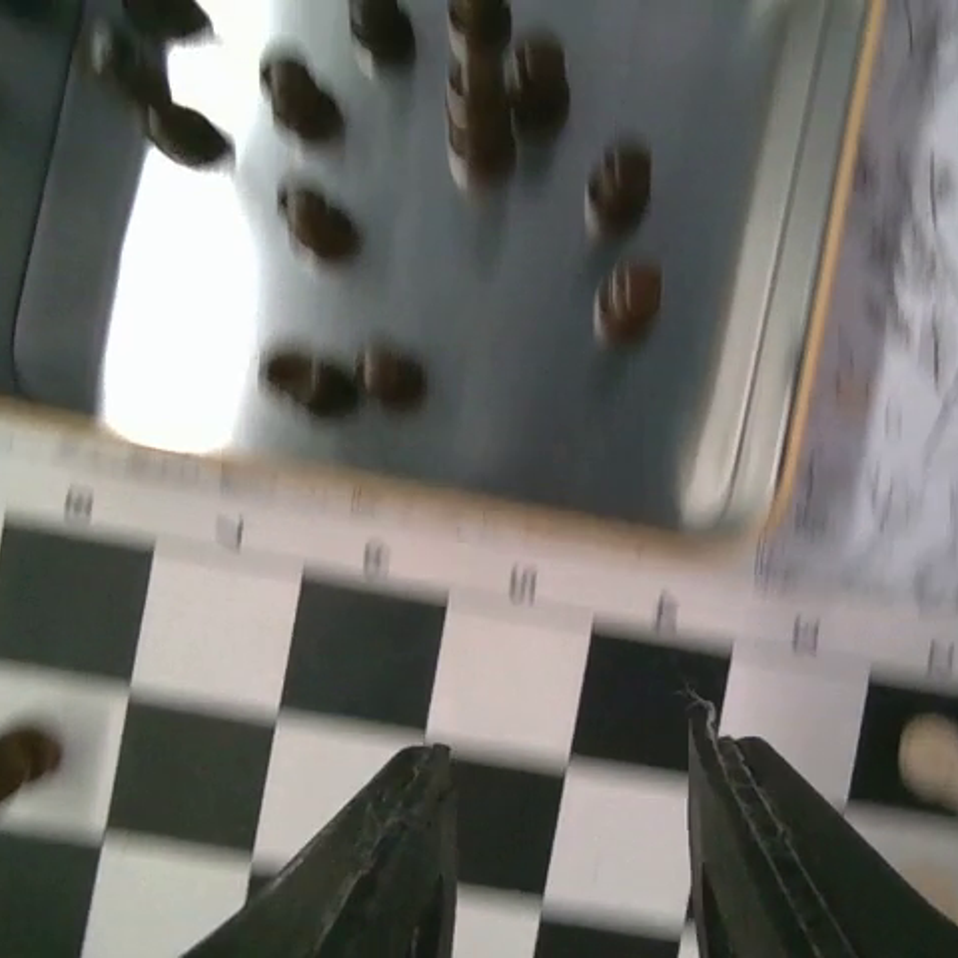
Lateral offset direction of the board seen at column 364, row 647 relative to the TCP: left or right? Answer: left
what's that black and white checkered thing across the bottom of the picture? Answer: it looks like a chessboard.
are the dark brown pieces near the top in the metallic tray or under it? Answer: in
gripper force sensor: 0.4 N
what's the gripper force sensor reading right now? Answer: 0.4 N
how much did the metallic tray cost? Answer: i can't tell the tray's price from a photo.
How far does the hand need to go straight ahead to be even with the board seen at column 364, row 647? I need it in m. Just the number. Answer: 0.10
